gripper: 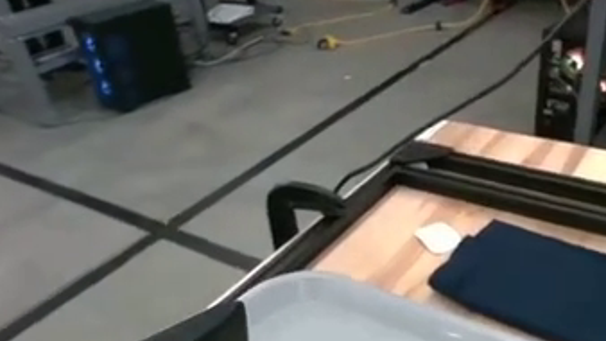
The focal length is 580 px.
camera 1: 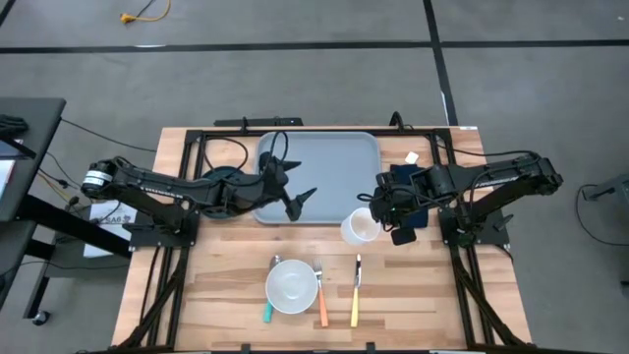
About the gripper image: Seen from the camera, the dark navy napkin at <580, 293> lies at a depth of 0.5 metres.
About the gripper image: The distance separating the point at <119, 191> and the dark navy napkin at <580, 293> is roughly 2.3 metres.
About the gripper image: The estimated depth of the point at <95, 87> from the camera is 3.3 metres.
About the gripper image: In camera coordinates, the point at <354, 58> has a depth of 3.6 metres.
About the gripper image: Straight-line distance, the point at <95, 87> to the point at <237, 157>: 1.1 metres.
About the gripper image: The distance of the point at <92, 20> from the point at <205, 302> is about 1.9 metres.
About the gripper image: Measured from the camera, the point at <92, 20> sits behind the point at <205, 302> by 1.3 metres.
